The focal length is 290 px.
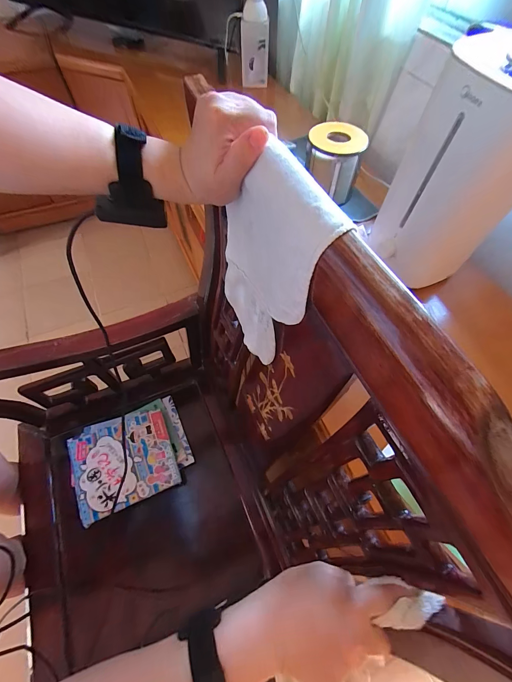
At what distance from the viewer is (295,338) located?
29.8 cm

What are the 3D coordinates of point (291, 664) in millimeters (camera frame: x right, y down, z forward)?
(30, 270, 241)

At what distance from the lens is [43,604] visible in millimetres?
596

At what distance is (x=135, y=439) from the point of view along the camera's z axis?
26.76 inches

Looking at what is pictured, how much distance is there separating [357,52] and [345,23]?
67mm

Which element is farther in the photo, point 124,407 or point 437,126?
point 124,407

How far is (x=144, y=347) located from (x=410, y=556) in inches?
23.21

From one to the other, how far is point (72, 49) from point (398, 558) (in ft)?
5.332

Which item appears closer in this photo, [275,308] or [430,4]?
[275,308]

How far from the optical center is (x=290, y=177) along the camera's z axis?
8.26 inches

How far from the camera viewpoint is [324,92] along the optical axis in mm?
856

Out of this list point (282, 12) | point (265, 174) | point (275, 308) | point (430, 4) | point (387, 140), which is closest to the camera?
point (265, 174)

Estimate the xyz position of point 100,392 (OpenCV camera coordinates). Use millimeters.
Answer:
(-391, 131, 756)

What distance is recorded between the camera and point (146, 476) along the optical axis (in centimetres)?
65.2

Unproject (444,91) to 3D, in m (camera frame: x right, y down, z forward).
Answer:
(0.252, -0.333, 0.388)

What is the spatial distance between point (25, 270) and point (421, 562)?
1.735m

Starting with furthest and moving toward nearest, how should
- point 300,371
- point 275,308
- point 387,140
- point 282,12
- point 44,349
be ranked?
1. point 282,12
2. point 387,140
3. point 44,349
4. point 300,371
5. point 275,308

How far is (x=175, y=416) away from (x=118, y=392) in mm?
162

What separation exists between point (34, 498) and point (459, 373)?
3.020 feet

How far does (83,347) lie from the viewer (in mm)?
582

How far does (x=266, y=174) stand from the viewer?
22.8 centimetres

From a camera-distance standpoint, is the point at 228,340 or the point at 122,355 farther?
the point at 122,355

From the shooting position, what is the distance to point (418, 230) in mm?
507
